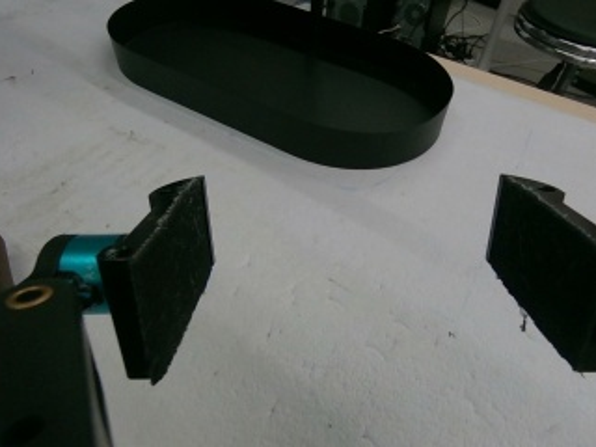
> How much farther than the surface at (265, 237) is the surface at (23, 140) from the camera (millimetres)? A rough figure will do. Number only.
49
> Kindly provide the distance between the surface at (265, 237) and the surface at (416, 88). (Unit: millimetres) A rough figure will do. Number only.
204
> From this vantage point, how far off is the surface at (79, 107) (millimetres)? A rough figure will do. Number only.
304
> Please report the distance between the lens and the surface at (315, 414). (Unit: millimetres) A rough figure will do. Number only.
162
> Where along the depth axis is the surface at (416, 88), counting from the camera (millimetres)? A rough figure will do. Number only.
338
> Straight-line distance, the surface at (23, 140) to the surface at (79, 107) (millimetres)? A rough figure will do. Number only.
48
